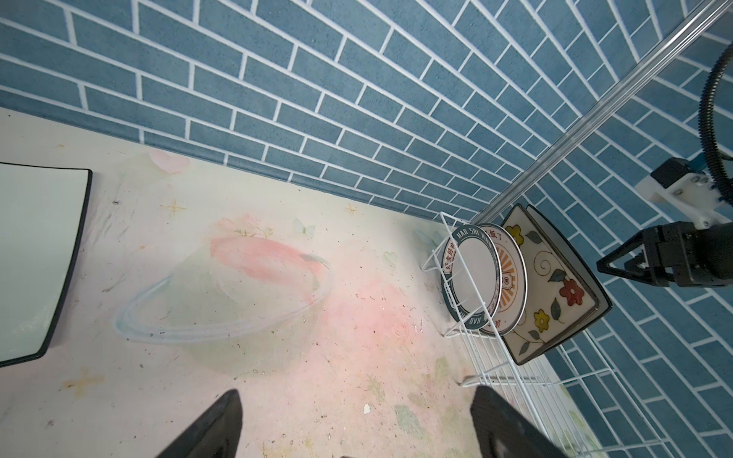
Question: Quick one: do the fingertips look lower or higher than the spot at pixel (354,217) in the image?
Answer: lower

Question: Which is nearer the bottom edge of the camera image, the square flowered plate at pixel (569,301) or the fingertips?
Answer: the fingertips

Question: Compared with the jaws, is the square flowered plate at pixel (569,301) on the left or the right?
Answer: right

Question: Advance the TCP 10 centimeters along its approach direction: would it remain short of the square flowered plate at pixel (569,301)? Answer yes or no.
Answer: yes

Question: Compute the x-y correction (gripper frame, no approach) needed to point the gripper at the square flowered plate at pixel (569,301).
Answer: right by 32.6 centimeters and down by 15.1 centimeters

